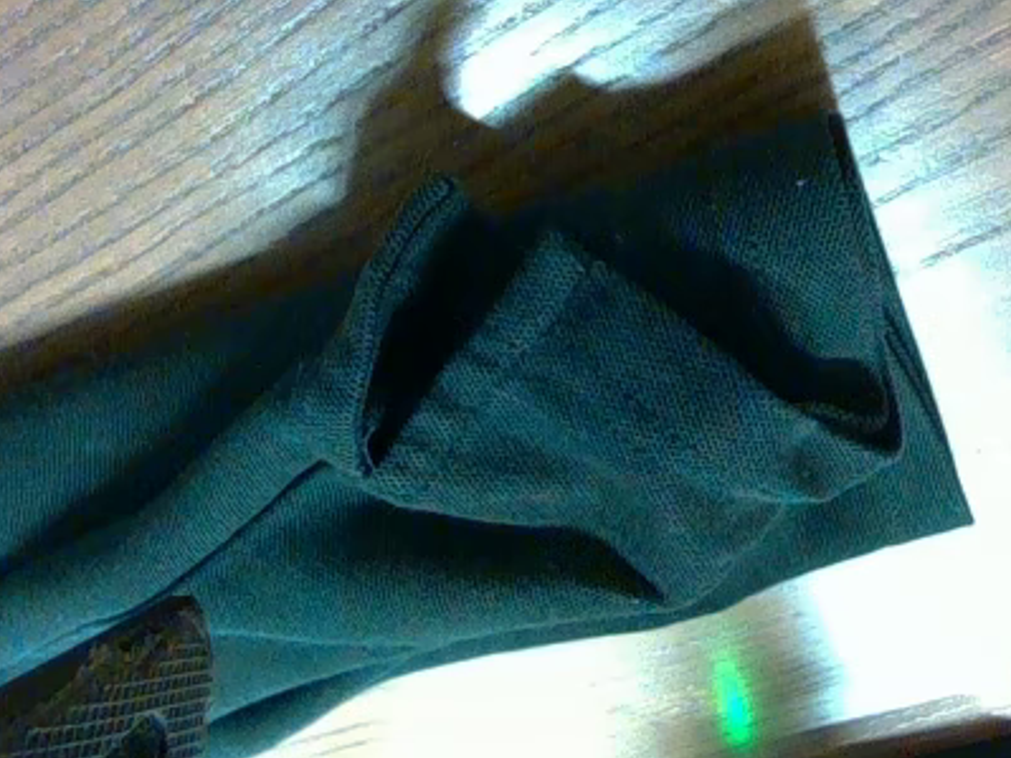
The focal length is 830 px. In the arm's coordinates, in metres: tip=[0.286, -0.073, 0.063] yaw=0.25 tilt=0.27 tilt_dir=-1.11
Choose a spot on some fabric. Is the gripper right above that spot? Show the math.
Fabric: pixel (523, 447)
Where the gripper would land: (595, 439)
Offset right in the image ≈ -0.011 m
Offset up in the image ≈ -0.001 m
Image right, in the arm's axes = (cos(yaw), sin(yaw)) = (cos(0.25), sin(0.25)) = (0.969, 0.247)
Image up, in the arm's axes = (-sin(yaw), cos(yaw)) = (-0.247, 0.969)
Move = offset right × image right + offset up × image up = -0.011 × (0.969, 0.247) + (-0.001) × (-0.247, 0.969) = (-0.010, -0.004) m
Goal = tip + move = (0.286, -0.073) + (-0.010, -0.004) = (0.276, -0.077) m
Distance to move = √((-0.010)² + (-0.004)²) = 0.011 m
Lined up (within 0.02 m)? 0.011 < 0.02, so yes
